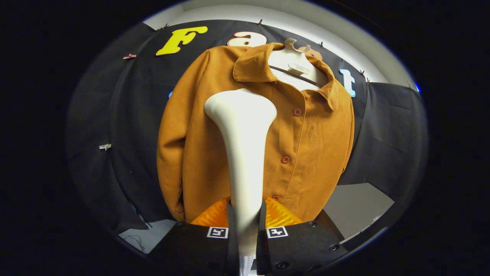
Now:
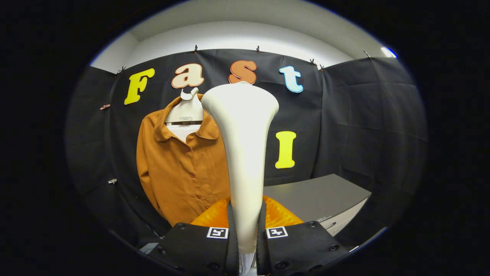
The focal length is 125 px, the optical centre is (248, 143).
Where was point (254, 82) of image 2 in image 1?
hidden
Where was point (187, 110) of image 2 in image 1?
[297, 62]
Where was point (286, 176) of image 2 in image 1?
hidden
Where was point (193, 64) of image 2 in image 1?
[256, 33]
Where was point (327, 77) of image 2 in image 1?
[372, 91]
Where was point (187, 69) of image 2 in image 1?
[248, 36]
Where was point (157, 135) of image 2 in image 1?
[242, 70]
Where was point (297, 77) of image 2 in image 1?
[352, 82]
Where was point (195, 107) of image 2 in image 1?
[305, 63]
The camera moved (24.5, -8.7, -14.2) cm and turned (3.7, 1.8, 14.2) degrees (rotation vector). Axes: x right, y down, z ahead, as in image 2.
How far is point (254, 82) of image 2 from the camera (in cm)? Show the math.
Match in image 1: hidden, so can't triangulate
Depth ~ 76.1 cm
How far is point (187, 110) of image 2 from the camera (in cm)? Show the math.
Match in image 1: (297, 62)
Lens distortion: too large to triangulate
Depth ~ 35.8 cm
